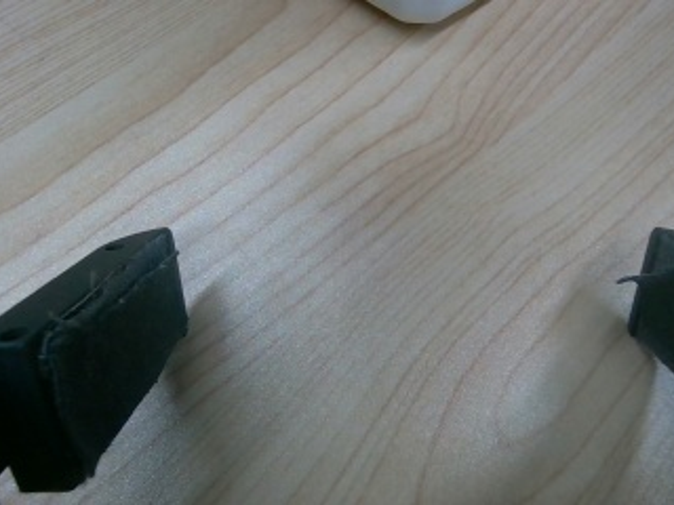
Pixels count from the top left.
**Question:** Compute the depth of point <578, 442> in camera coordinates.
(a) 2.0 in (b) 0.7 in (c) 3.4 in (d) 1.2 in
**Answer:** c

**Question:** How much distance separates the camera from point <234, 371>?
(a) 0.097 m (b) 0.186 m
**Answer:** a

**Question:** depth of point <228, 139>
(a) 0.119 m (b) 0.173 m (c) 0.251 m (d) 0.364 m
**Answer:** a

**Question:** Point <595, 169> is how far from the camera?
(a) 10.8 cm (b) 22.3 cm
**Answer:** a

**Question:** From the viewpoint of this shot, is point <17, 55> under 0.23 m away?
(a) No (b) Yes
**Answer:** b

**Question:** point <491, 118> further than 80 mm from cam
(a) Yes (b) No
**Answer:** a

